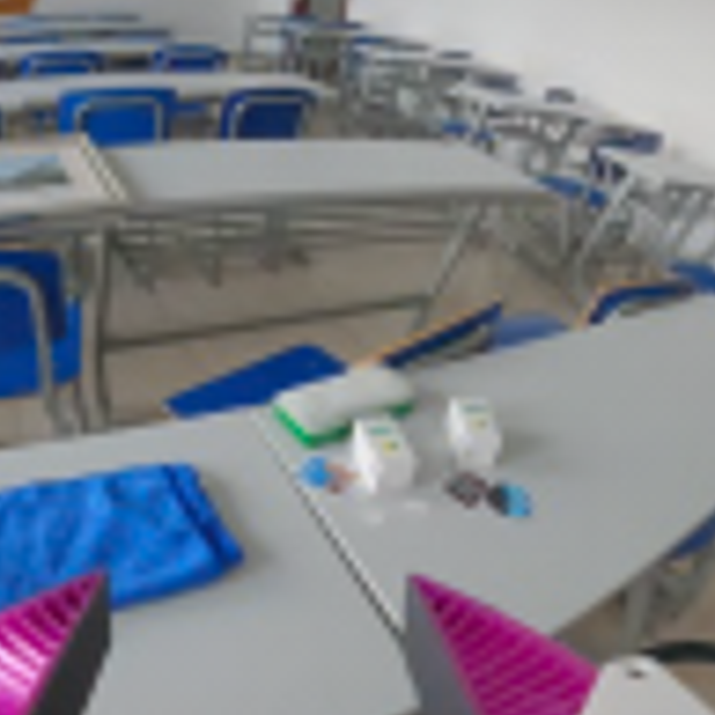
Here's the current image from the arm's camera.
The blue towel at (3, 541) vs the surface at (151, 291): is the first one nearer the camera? Yes.
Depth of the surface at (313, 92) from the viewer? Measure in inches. 88.0
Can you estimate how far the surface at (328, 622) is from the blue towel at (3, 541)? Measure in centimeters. 28.5
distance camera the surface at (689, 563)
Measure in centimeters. 121.4
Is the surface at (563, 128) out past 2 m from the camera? Yes.
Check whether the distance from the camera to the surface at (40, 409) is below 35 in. No.
